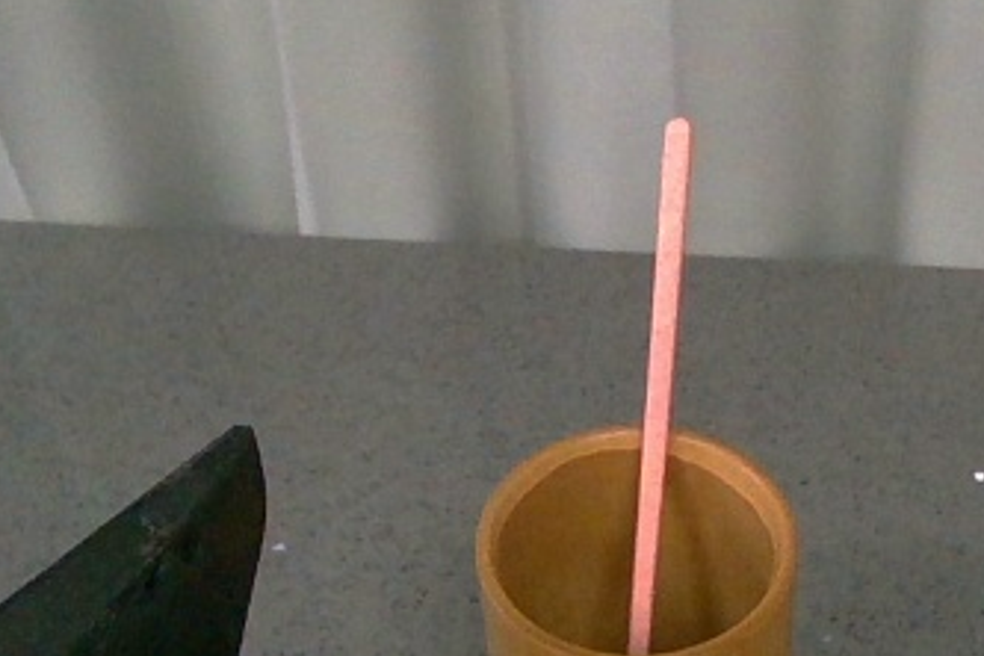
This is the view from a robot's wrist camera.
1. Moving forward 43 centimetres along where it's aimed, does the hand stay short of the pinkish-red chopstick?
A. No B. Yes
A.
